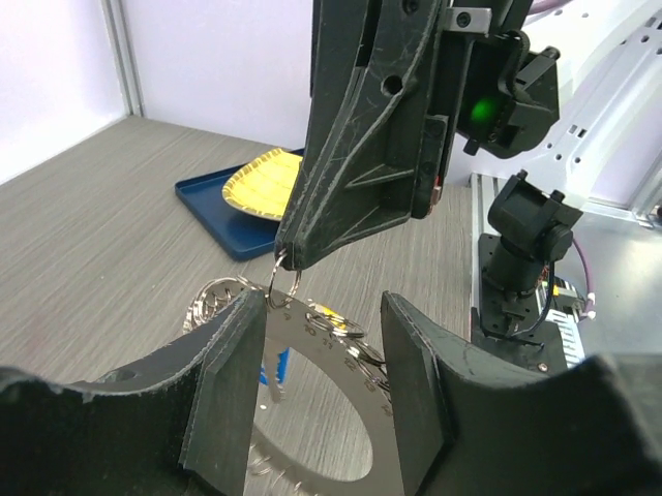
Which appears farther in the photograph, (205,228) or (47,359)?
(205,228)

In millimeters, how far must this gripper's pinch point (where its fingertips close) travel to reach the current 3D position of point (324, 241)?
23

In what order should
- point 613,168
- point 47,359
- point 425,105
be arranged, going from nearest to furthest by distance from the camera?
point 425,105 < point 47,359 < point 613,168

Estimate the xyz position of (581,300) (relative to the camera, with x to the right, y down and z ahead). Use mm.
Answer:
(328, 66, 528)

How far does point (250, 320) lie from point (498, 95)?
23.5 cm

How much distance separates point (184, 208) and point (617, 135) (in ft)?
1.779

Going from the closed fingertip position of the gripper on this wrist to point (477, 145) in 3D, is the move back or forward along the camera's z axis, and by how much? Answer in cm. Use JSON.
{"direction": "forward", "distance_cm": 14.7}

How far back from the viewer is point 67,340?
16.01 inches

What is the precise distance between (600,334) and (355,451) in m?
0.341

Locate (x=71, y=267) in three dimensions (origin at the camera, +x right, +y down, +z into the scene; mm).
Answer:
(-314, 20, 486)

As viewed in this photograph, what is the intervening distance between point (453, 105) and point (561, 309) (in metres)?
0.428

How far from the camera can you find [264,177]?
0.652 meters

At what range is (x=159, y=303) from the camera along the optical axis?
1.498 feet

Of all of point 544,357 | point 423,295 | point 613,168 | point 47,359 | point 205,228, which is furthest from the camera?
point 613,168

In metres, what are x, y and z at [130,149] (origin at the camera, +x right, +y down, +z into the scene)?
(-0.360, -0.181, 0.723)

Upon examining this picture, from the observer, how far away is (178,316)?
445 millimetres

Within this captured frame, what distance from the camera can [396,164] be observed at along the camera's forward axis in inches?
7.54

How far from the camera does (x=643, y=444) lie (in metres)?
0.032

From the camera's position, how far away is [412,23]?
0.159 meters

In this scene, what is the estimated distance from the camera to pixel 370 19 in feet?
0.547

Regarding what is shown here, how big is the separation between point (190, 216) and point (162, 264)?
4.17 inches

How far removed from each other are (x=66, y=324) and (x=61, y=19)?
55.7cm

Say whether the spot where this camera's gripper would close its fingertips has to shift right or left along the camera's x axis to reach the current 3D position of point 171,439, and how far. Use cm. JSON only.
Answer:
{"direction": "left", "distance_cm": 2.1}

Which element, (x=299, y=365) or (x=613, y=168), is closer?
(x=299, y=365)

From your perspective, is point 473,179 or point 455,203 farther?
point 473,179

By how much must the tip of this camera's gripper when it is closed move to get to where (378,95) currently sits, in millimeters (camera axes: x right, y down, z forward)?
(22, -80, 12)

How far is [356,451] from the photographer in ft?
1.148
